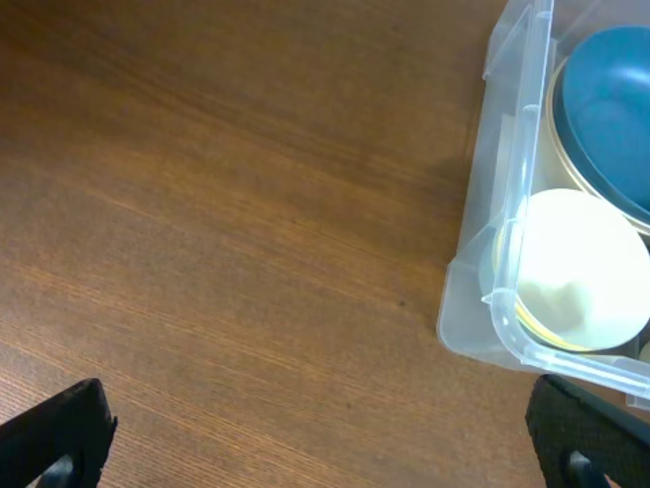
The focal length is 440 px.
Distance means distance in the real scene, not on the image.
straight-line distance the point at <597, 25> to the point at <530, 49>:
23 centimetres
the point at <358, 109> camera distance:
42 centimetres
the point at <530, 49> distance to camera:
29 centimetres
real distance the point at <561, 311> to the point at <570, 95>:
20 centimetres
